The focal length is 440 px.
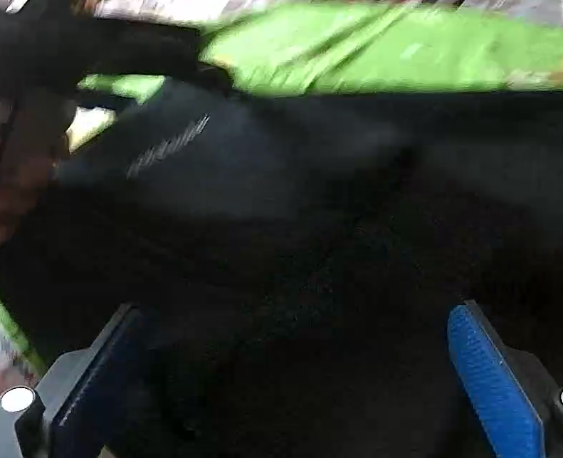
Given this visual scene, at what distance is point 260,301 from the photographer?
17.6 cm

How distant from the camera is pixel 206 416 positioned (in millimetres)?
149

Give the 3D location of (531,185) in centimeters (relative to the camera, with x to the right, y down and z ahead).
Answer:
(13.0, -2.1, 20.3)

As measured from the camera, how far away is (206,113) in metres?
0.269

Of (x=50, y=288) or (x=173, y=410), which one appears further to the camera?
(x=50, y=288)

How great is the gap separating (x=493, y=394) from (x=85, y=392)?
3.36 inches

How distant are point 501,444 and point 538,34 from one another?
454 mm

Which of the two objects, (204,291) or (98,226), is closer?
(204,291)

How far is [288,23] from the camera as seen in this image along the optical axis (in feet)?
1.673

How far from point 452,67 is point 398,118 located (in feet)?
0.442

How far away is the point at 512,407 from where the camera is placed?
74 mm

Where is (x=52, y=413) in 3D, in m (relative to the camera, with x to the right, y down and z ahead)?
(-0.043, 0.035, 0.070)

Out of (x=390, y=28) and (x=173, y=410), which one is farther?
(x=390, y=28)

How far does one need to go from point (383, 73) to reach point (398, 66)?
19 millimetres

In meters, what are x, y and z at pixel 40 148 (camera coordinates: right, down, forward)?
(-0.122, -0.038, 0.195)

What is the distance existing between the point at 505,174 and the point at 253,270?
0.142 m

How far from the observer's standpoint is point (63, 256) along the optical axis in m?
0.216

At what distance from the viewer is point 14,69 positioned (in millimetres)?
153

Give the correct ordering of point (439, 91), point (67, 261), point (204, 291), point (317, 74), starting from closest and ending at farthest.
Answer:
point (204, 291), point (67, 261), point (439, 91), point (317, 74)

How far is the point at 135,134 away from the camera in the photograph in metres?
0.274

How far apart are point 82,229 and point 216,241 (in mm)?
83

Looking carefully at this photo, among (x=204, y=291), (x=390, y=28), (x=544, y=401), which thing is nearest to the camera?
(x=544, y=401)

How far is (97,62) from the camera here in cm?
17.7
